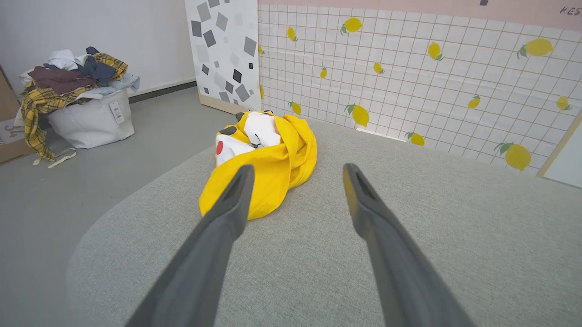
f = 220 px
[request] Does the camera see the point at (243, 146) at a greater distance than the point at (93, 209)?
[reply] no
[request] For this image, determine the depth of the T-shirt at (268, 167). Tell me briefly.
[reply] The camera depth at the T-shirt at (268, 167) is 301 mm.
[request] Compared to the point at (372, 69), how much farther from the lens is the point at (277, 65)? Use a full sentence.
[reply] The point at (277, 65) is more remote from the camera than the point at (372, 69) by 217 mm.
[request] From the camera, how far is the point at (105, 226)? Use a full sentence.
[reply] Seen from the camera, the point at (105, 226) lies at a depth of 295 mm.
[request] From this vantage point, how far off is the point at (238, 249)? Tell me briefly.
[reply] The point at (238, 249) is at a depth of 250 mm.
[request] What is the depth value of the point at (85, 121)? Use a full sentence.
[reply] In camera coordinates, the point at (85, 121) has a depth of 1003 mm.
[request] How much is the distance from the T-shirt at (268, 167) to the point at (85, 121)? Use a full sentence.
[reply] The vector from the T-shirt at (268, 167) to the point at (85, 121) has a length of 1176 mm.
